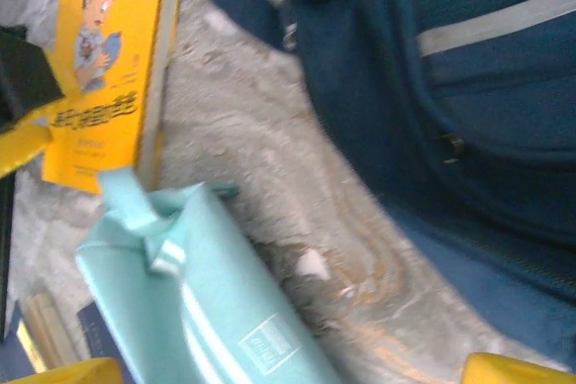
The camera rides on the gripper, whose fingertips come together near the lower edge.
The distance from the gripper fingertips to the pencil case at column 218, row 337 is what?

Looks like 13.3 centimeters.

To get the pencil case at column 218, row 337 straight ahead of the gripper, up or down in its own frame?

The gripper should go down.

